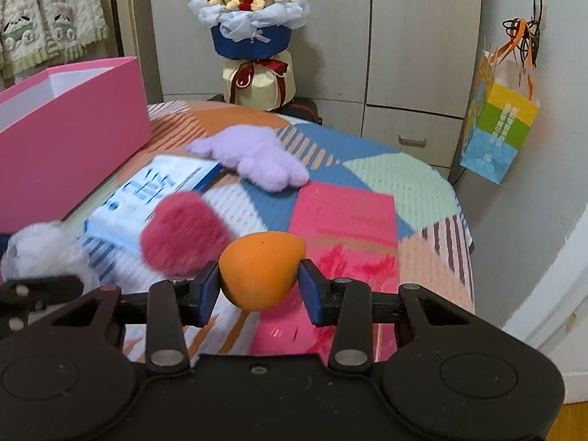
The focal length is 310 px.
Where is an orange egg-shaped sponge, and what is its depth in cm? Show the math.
Position in the image: (259, 265)
Edges: (260, 232), (266, 309)
Apparent size = √((266 − 260)² + (309 − 232)²) = 77 px
Physical size ≈ 3.6 cm
Distance from the camera = focal length × physical size / apparent size = 310 × 3.6 / 77 = 14.5 cm
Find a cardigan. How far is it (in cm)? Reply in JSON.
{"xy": [34, 3], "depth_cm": 69.5}
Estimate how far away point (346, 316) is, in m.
0.074
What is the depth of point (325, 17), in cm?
77.7
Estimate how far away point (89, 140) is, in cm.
28.1
